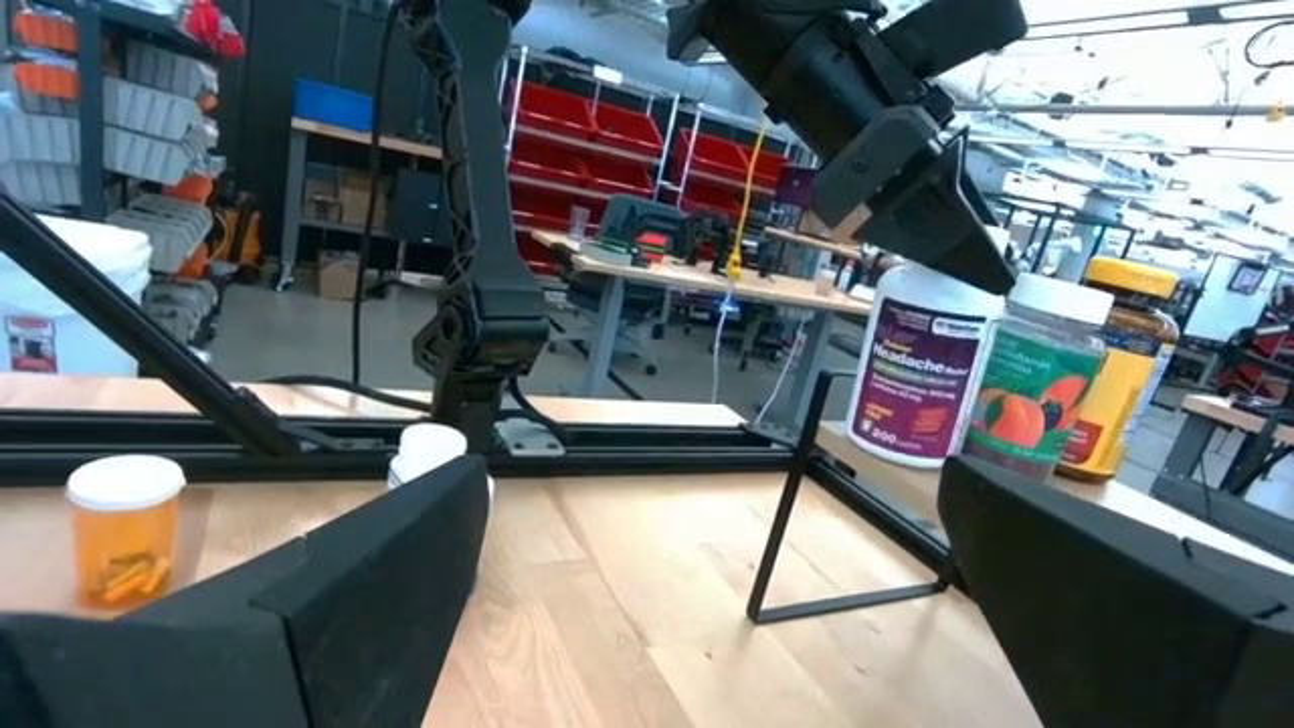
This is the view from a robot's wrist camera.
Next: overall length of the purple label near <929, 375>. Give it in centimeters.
I'd guess 7.9 centimeters.
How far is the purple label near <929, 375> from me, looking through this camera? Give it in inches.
It's 13.5 inches away.
